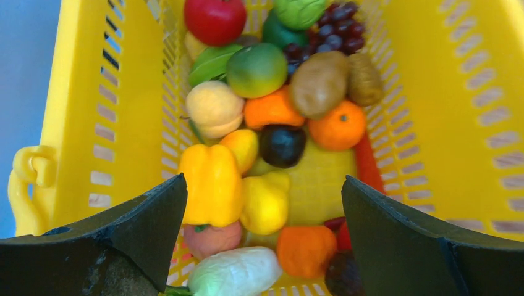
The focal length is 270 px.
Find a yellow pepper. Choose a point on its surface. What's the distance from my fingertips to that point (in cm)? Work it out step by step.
Where the fingertips would meet: pixel (264, 181), depth ≈ 14.9 cm
Yellow pepper: pixel (208, 166), depth ≈ 26.0 cm
Ahead = object depth - fingertip depth = 26.0 - 14.9 = 11.1 cm
Right of the fingertips ≈ -5.5 cm
Down from the fingertips ≈ -0.2 cm
Straight-line distance = sqrt(ahead^2 + right^2 + down^2) = sqrt(11.1^2 + (-5.5)^2 + (-0.2)^2) = 12.4 cm
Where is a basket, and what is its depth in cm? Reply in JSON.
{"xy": [446, 126], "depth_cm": 24.0}
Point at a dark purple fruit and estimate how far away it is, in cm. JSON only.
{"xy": [343, 280], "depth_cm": 25.0}
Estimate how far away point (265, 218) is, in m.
0.301
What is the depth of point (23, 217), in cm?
13.6
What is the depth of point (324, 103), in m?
0.287
